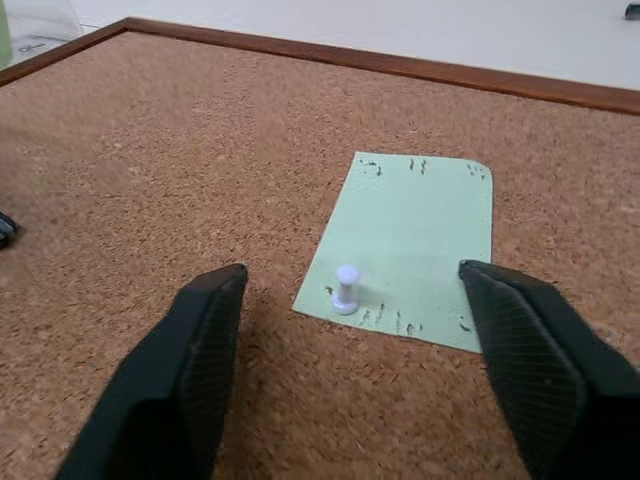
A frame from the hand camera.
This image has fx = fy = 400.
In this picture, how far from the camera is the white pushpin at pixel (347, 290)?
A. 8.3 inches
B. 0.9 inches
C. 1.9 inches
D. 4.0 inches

D.

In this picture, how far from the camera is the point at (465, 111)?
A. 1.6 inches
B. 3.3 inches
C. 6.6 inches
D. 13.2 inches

C.

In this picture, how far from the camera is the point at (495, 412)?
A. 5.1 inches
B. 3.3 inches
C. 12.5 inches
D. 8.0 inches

B.

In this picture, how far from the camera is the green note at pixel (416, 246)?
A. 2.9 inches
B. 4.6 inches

B.

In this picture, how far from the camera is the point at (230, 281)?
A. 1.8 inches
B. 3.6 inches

B.

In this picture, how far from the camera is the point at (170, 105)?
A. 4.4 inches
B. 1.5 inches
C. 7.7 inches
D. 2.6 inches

C.

